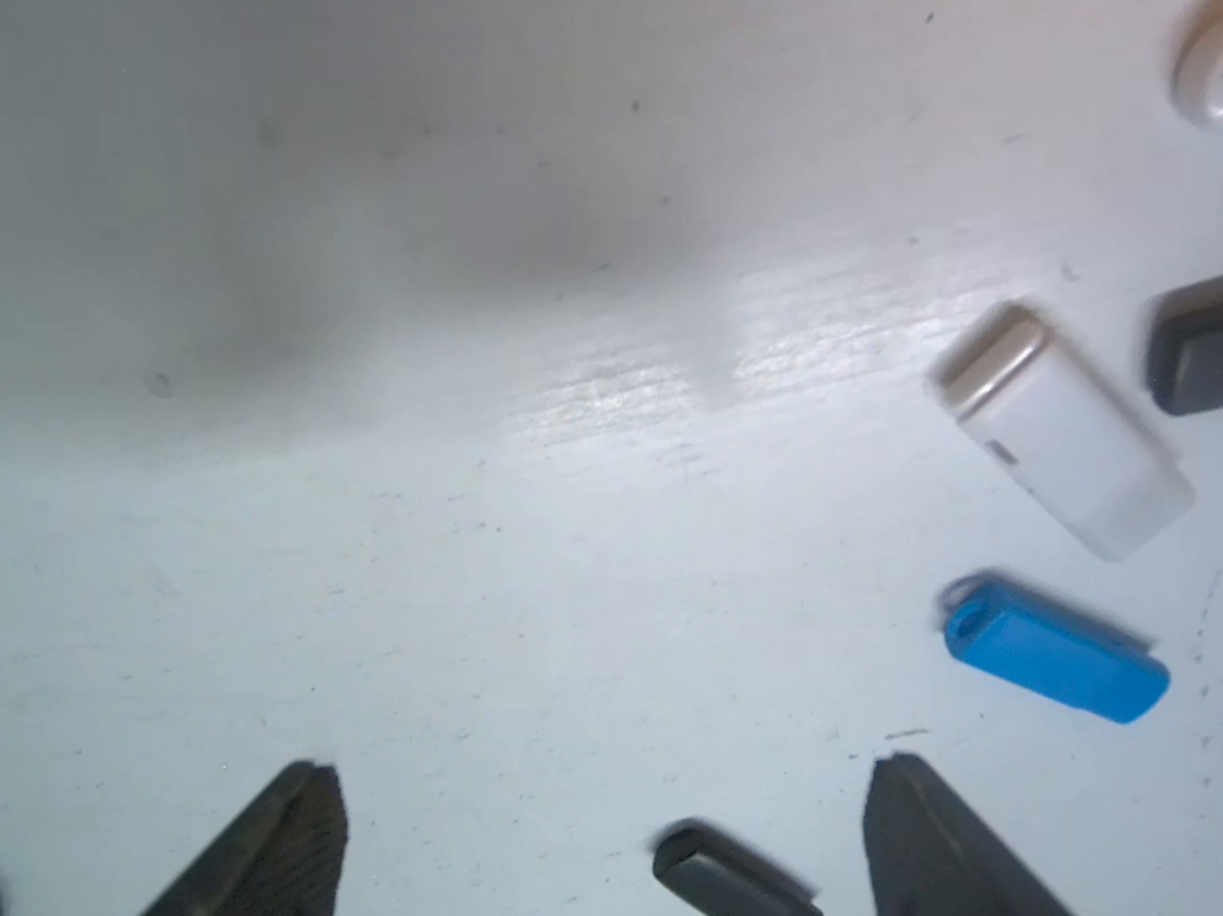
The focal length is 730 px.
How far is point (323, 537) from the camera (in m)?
0.137
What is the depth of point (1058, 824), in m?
0.194
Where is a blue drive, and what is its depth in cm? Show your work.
Pixel: (1011, 634)
Edges: (1041, 693), (1074, 613)
Span in the image = sqrt((1074 - 1041)^2 + (693 - 613)^2) = 87 px
True span: about 1.8 cm
Depth = focal length * true span / span in the image = 730 * 1.8 / 87 = 15.1 cm
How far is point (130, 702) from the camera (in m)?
0.153
